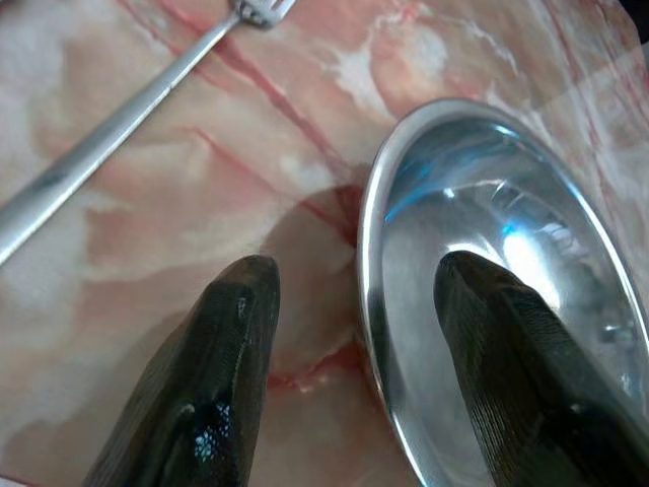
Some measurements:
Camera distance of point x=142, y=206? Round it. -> 12 centimetres
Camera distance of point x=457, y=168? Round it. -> 18 centimetres
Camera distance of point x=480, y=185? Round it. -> 19 centimetres
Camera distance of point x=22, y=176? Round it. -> 11 centimetres
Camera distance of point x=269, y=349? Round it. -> 9 centimetres
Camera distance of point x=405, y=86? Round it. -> 23 centimetres
